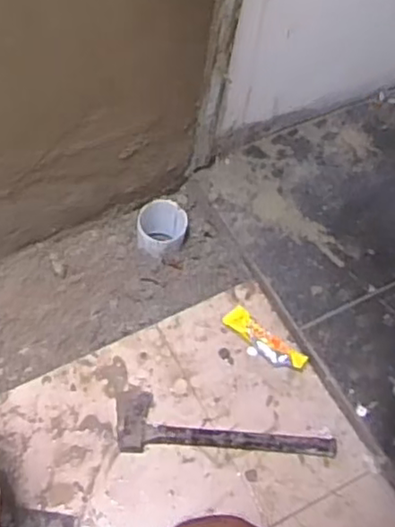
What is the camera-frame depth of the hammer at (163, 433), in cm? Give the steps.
Edges: (116, 436), (336, 440)
Physical size across the line of sight: about 28.2 cm
Size in the image = sqrt((336 - 116)^2 + (440 - 436)^2) = 220 px
Focal length: about 660 px
Distance = focal length * physical size / size in the image = 660 * 28.2 / 220 = 84.6 cm
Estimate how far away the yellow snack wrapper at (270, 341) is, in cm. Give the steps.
Edges: (228, 312), (302, 369)
Physical size across the line of sight: about 12.9 cm
Size in the image = sqrt((302 - 228)^2 + (369 - 312)^2) = 93 px
Distance = focal length * physical size / size in the image = 660 * 12.9 / 93 = 91.5 cm
